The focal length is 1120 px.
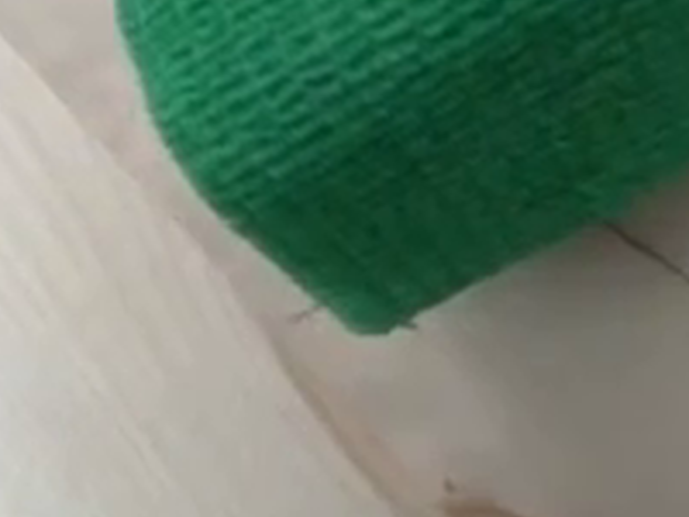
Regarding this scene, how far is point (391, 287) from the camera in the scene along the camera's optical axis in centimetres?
8.7

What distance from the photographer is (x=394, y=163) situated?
79mm

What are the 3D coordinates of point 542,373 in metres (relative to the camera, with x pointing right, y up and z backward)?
(0.020, -0.012, -0.111)

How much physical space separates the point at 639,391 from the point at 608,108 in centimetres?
3.9

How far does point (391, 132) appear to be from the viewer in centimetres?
7.7

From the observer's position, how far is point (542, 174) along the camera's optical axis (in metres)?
0.082

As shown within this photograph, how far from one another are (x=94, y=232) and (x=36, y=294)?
0.035ft

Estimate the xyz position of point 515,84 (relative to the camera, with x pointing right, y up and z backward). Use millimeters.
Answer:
(12, 12, -76)

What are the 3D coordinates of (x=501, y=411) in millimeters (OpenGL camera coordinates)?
(16, -16, -113)

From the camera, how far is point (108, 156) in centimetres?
12.9

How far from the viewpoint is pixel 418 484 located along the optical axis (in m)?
0.116

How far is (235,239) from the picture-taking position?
0.405 ft

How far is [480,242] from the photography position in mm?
85

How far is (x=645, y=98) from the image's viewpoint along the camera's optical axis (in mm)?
78
